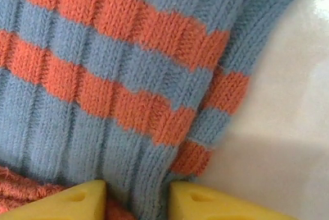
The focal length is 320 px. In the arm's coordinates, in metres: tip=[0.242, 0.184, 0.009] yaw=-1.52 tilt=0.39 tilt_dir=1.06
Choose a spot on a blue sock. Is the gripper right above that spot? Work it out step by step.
Blue sock: at (88, 13)
Where the gripper would land: (140, 196)
Gap right in the picture: about -0.011 m
Gap up in the picture: about 0.052 m
Picture right, in the arm's axes = (cos(yaw), sin(yaw)) = (cos(-1.52), sin(-1.52)) = (0.051, -0.999)
Picture up, in the arm's axes = (-sin(yaw), cos(yaw)) = (0.999, 0.051)
Move = gap right * picture right + gap up * picture up = -0.011 * (0.051, -0.999) + 0.052 * (0.999, 0.051) = (0.051, 0.014) m
Target = tip + move = (0.242, 0.184) + (0.051, 0.014) = (0.293, 0.198) m
Length of the move = sqrt(0.051^2 + 0.014^2) = 0.053 m
Lined up (within 0.02 m)? 0.053 >= 0.02, so no
